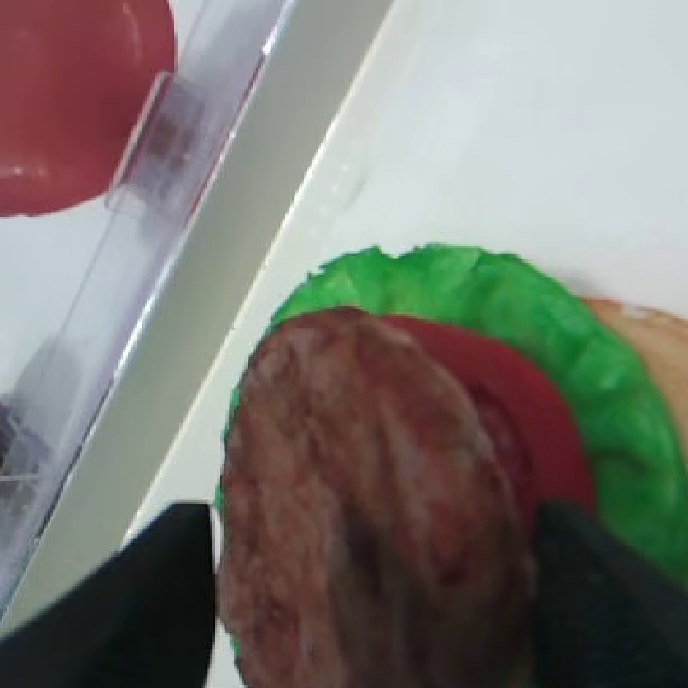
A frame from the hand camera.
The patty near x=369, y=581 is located 0.013 m from the end effector's fingertips.
